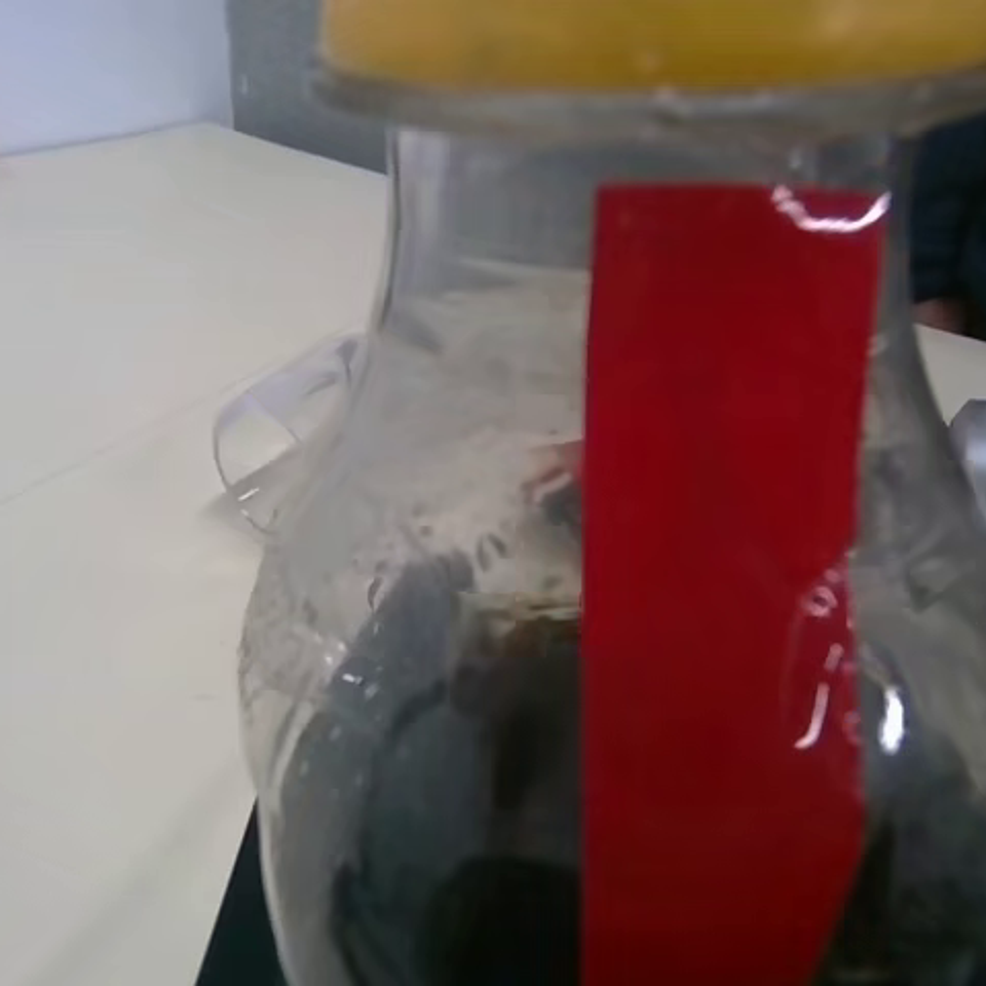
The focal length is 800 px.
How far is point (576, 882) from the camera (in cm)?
6.7
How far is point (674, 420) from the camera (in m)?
0.065
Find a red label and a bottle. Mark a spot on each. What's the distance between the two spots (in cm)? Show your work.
Red label: pixel (732, 317), depth ≈ 6.3 cm
Bottle: pixel (641, 672), depth ≈ 7.0 cm
Difference across the image ≈ 3.0 cm
Depth difference = 7.0 - 6.3 = 0.7 cm
Distance = sqrt(difference across the image^2 + depth difference^2) = sqrt(3.0^2 + 0.7^2) = 3.1 cm
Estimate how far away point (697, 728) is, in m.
0.068
